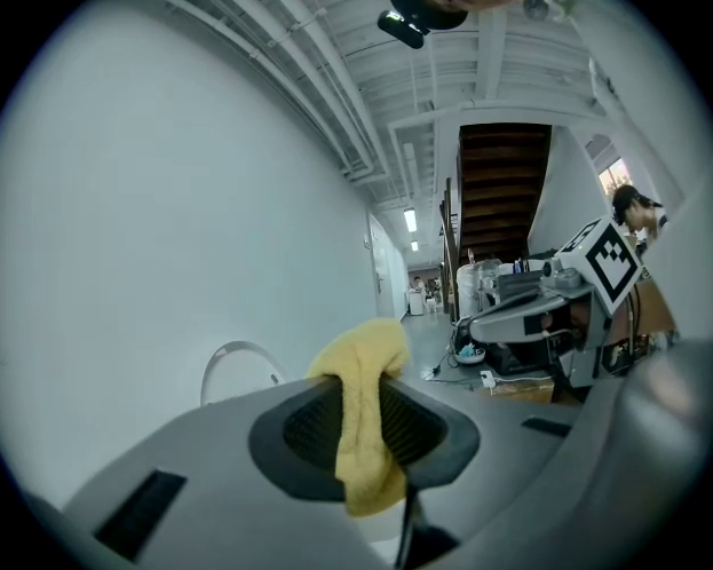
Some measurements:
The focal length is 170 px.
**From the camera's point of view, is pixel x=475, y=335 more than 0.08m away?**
yes

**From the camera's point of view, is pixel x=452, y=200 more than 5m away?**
no

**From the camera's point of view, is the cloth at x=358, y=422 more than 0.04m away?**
yes

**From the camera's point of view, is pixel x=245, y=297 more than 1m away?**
no

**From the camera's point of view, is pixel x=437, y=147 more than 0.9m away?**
yes

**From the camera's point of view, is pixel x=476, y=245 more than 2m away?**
yes

